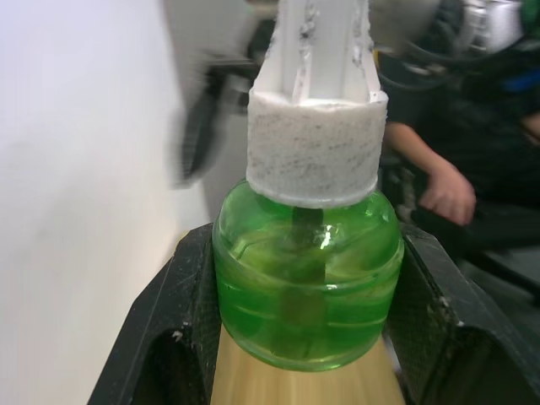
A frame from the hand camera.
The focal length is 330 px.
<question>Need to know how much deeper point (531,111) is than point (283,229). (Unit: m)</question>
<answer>0.782</answer>
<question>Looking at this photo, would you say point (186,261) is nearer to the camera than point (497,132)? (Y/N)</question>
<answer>Y.</answer>
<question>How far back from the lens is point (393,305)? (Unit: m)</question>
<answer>0.078</answer>
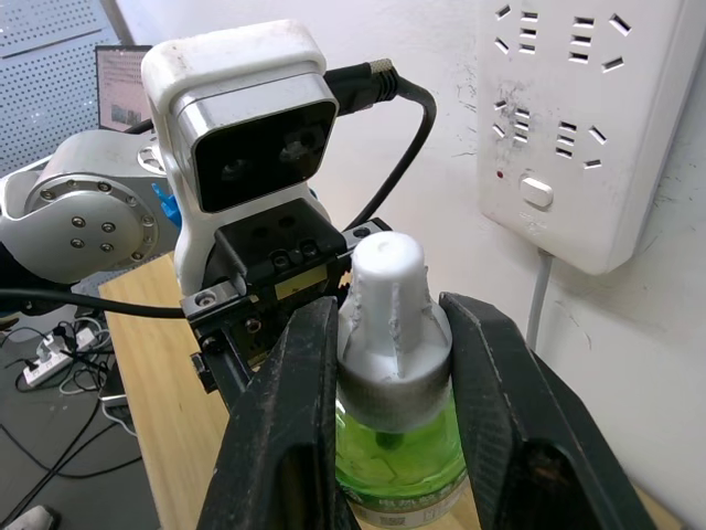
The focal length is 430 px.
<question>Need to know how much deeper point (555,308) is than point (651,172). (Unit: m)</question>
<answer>0.123</answer>
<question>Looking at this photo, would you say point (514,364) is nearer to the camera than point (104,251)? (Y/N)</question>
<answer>Y.</answer>
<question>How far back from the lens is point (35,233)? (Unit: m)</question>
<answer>0.180</answer>
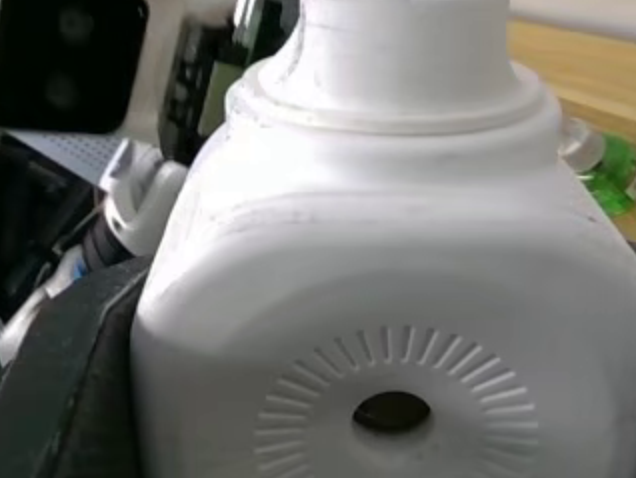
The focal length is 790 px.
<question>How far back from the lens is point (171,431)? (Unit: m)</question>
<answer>0.083</answer>
